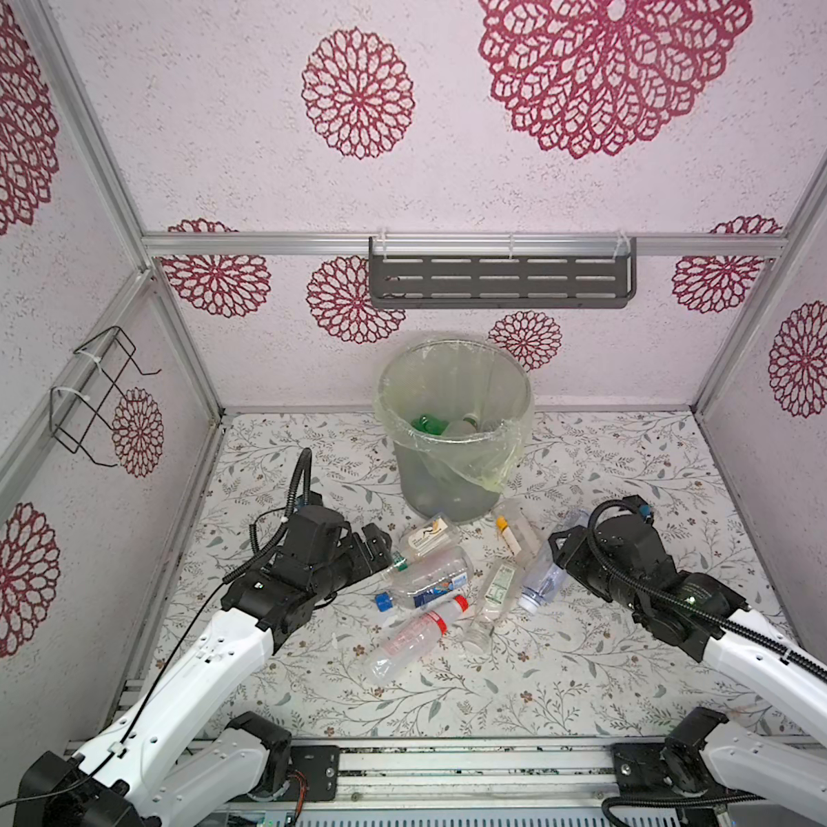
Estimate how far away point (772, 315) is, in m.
1.036
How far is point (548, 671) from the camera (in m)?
0.852
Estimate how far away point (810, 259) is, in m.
0.934
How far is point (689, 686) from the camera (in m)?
0.836
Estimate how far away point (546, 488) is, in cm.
109.4
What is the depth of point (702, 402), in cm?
124.7
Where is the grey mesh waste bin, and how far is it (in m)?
(455, 411), 1.056 m
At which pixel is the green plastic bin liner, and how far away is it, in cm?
(466, 407), 105.4 cm
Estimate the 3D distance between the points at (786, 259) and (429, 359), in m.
0.693
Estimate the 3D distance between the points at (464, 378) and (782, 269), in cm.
63.5
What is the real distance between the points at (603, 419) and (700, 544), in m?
0.363
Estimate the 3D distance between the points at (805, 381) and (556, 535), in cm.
58.7
